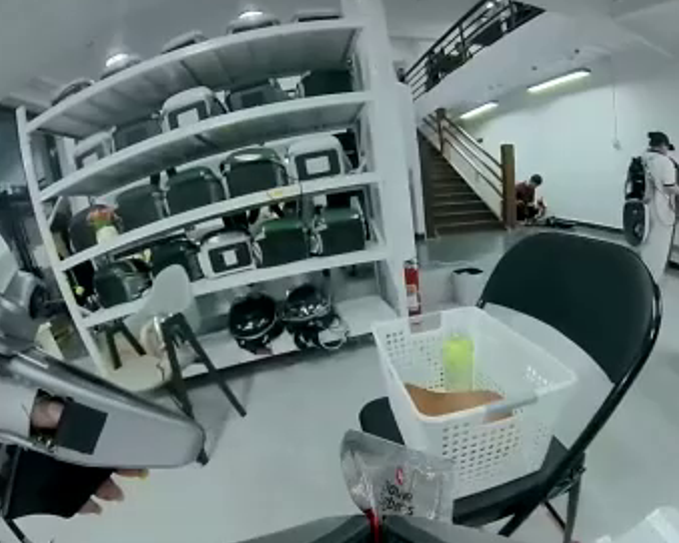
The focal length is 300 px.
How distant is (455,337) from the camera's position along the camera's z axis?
57.6cm

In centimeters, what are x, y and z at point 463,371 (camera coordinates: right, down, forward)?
(25.8, 19.9, 56.9)

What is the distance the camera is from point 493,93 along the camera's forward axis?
528.6 centimetres

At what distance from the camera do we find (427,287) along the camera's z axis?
2.436 m

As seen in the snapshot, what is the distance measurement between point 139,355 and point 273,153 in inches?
48.36

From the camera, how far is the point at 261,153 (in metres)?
1.660

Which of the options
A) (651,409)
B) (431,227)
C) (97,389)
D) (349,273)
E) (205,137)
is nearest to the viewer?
(97,389)

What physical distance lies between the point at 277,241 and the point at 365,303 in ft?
2.686

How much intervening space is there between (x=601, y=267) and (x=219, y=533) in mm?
1299

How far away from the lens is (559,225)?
4.210 meters

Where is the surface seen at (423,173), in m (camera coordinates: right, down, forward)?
(1.107, -1.376, 4.164)

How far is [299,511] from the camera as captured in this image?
0.801m

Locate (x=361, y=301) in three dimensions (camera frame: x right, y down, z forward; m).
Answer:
(0.161, 0.219, 2.267)

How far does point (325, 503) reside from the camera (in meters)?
0.811

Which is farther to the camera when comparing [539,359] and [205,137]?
[205,137]

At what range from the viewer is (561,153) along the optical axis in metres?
4.296

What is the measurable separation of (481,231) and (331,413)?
160.02 inches

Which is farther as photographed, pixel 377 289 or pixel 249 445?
pixel 377 289

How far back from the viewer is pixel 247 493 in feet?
3.009

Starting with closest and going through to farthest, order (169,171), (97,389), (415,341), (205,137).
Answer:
(97,389) < (415,341) < (205,137) < (169,171)

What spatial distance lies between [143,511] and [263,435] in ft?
2.041

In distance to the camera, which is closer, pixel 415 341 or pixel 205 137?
pixel 415 341

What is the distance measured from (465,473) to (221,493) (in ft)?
3.391
